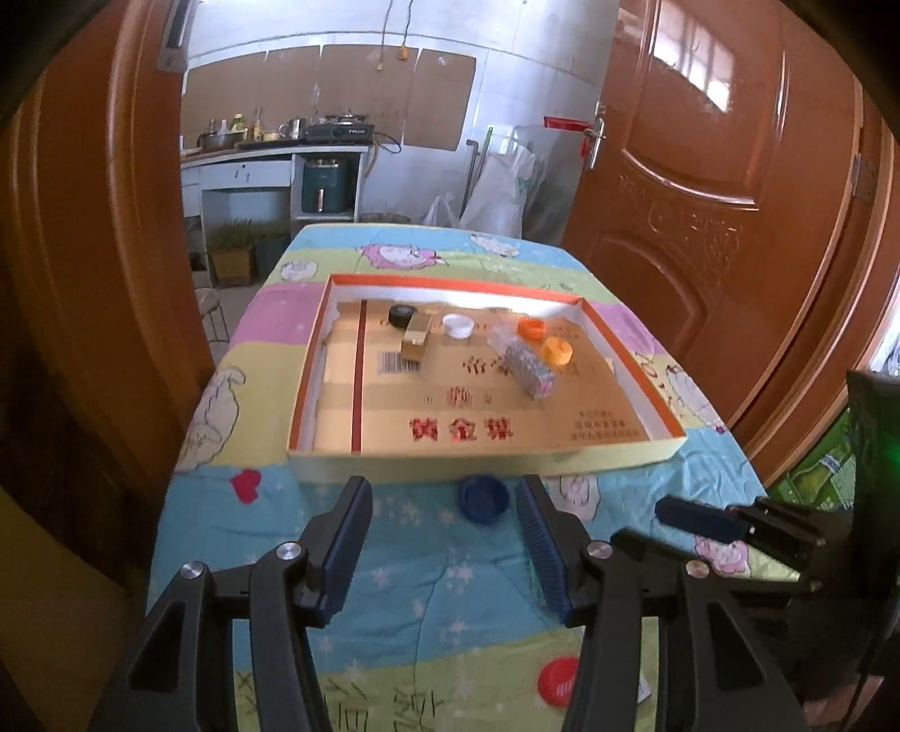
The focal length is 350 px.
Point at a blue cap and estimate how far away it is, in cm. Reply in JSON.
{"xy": [485, 497], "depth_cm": 20.4}
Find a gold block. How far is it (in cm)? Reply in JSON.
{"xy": [415, 341], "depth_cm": 27.5}
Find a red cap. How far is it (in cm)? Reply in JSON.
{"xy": [558, 680], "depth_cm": 12.4}
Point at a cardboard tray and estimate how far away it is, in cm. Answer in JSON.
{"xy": [613, 455], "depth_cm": 22.5}
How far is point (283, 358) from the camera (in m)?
0.269
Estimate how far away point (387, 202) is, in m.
1.814
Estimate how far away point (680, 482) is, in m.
0.239
